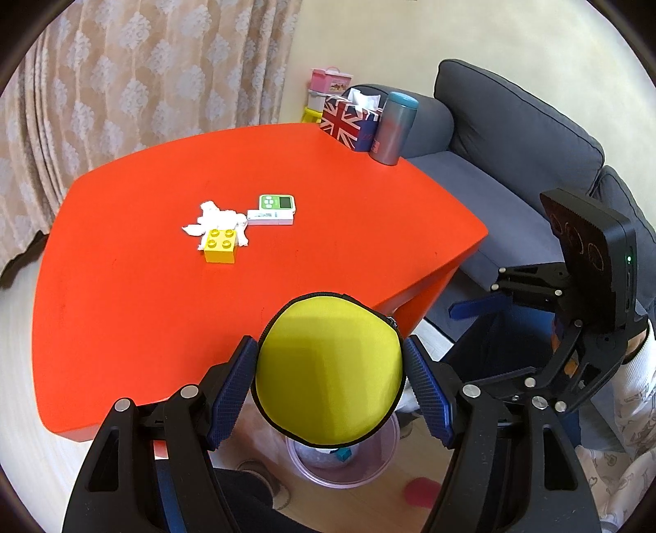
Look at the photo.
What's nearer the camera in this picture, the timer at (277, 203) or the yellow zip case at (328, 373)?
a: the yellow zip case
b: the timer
a
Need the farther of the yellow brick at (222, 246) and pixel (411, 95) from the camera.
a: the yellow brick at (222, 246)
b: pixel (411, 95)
b
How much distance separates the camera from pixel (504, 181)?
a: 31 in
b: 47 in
a
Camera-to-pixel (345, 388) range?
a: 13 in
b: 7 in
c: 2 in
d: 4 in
d
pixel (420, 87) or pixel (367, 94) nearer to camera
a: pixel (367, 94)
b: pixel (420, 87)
a
